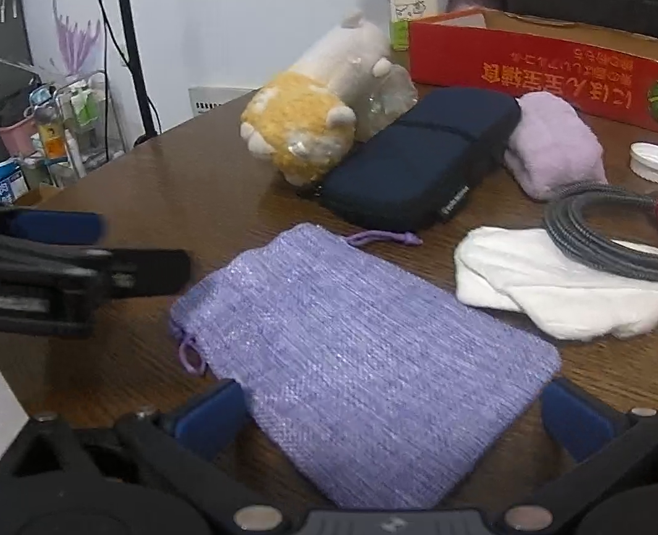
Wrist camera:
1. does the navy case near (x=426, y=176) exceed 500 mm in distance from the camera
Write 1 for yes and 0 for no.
0
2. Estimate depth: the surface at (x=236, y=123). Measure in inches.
16.7 in
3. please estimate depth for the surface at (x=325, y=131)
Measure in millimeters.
238 mm
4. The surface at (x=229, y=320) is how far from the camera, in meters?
0.189 m
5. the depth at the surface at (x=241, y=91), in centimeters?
114.2 cm
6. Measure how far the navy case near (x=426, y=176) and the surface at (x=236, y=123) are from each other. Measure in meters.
0.259 m
